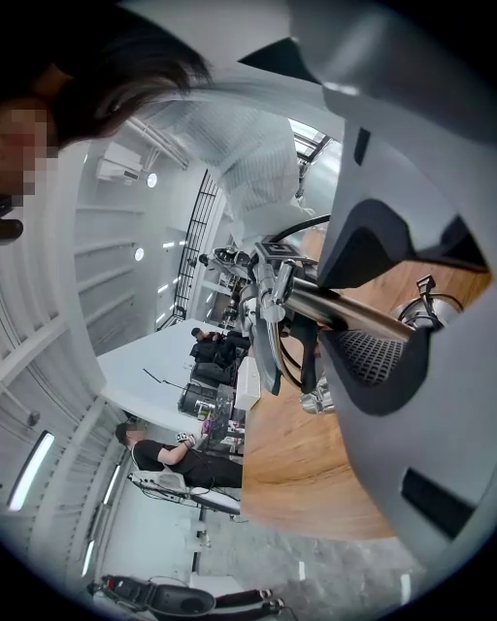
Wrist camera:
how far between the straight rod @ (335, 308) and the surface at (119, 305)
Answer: ~9.03 m.
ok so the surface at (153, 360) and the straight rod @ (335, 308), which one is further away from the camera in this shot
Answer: The surface at (153, 360).
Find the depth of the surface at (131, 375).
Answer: ~2.71 m.
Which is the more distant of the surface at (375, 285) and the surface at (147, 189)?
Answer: The surface at (147, 189).
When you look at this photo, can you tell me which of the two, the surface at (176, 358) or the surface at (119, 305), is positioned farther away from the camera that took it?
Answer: The surface at (119, 305).
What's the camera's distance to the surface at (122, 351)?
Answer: ~3.38 m.
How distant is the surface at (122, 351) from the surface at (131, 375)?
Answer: ~1.17 m.
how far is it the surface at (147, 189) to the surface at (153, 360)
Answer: ~7.26 m.
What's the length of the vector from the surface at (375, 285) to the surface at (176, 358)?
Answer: ~4.49 m.
